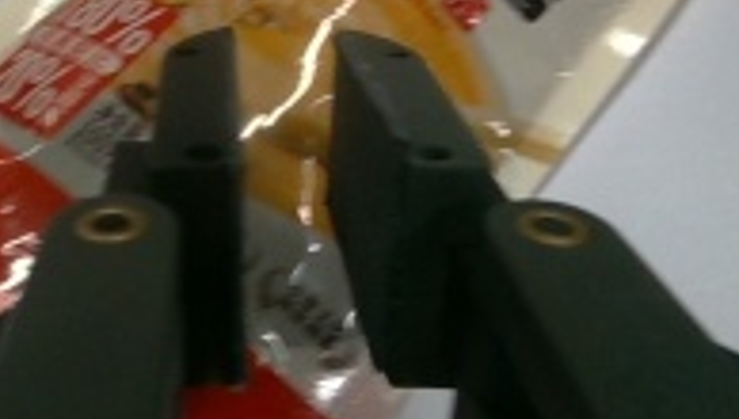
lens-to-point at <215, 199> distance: 3 inches
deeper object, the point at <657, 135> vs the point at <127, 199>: the point at <657, 135>
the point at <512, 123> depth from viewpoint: 6 inches
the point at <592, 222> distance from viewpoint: 3 inches
